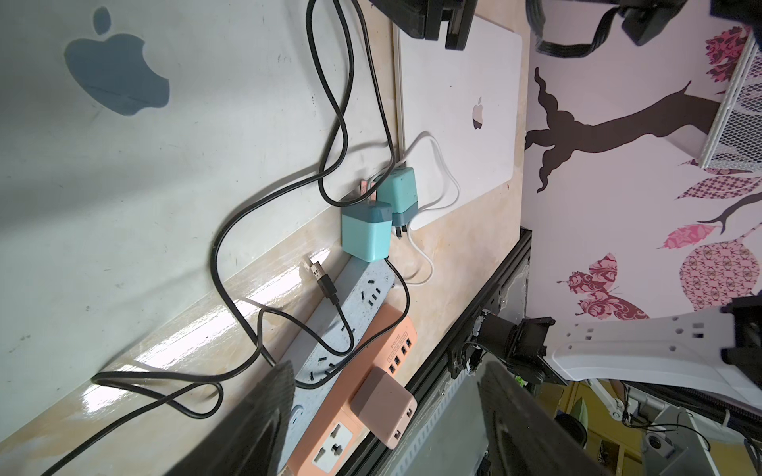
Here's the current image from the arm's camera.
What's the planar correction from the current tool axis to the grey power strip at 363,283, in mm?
18 millimeters left, 58 millimeters down.
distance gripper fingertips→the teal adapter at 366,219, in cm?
13.6 centimeters.
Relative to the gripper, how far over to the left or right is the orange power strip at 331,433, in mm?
47 millimeters left.
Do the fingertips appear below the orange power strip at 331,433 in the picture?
No.
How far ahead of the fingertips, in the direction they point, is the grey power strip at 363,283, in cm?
12.9 centimeters.
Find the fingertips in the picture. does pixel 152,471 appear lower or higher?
Lower.
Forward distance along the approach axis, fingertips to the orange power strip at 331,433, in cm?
7.4 centimeters.
